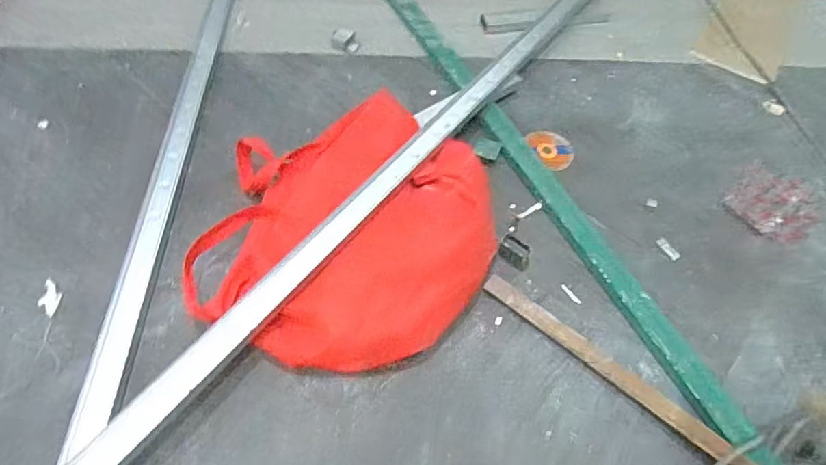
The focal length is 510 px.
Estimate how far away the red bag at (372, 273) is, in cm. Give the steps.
Edges: (186, 252), (497, 250)
True size: about 40.3 cm
Size in pixels = sqrt((497 - 186)^2 + (252 - 250)^2) = 311 px
Depth = focal length * true size / size in pixels = 510 * 40.3 / 311 = 66.1 cm
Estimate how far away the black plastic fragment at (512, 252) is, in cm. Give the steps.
Edges: (500, 242), (529, 262)
True size: about 4.7 cm
Size in pixels = sqrt((529 - 500)^2 + (262 - 242)^2) = 35 px
Depth = focal length * true size / size in pixels = 510 * 4.7 / 35 = 68.5 cm
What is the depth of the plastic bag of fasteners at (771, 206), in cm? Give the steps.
Edges: (739, 174), (811, 229)
True size: about 13.6 cm
Size in pixels = sqrt((811 - 739)^2 + (229 - 174)^2) = 91 px
Depth = focal length * true size / size in pixels = 510 * 13.6 / 91 = 76.2 cm
